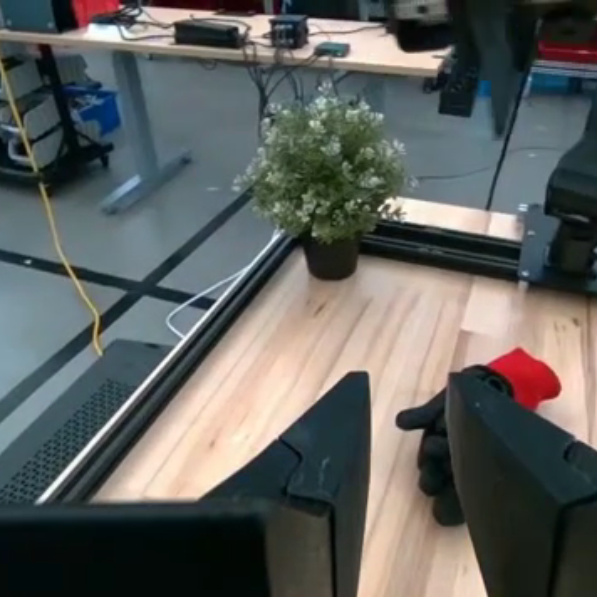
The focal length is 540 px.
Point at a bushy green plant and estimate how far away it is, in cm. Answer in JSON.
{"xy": [326, 175], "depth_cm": 57.8}
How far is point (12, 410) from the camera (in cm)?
163.0
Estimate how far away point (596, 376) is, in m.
0.56
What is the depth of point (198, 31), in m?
2.00
